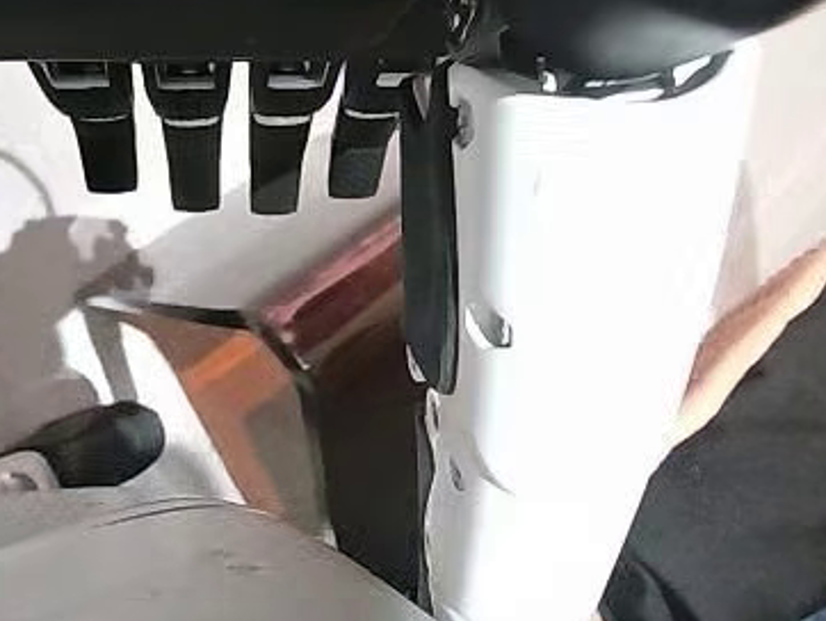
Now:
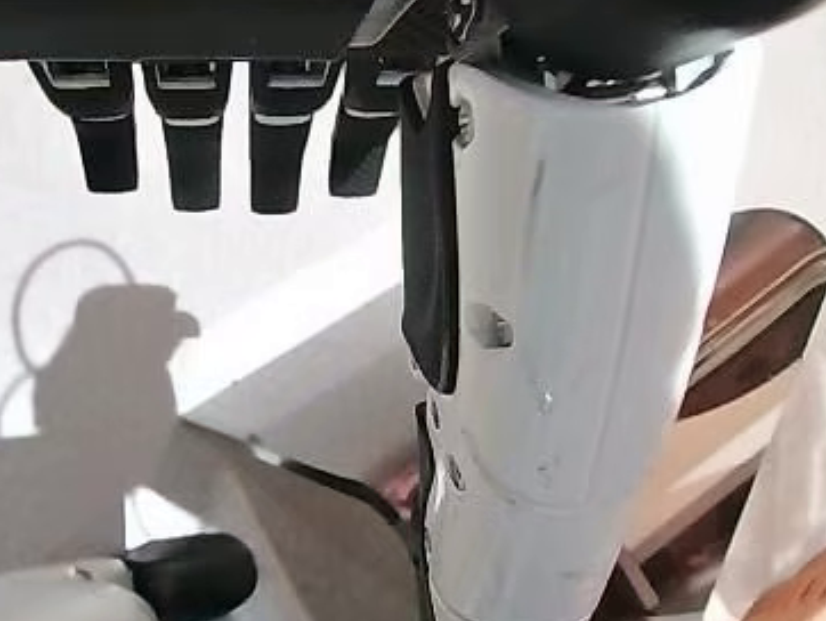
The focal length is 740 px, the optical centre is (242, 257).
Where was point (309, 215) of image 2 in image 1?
hidden
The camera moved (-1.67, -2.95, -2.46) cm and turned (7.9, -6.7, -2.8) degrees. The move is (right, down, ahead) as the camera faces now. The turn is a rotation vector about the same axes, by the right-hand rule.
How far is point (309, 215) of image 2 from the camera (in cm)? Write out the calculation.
In image 1: hidden, so can't triangulate
Depth: about 65.7 cm
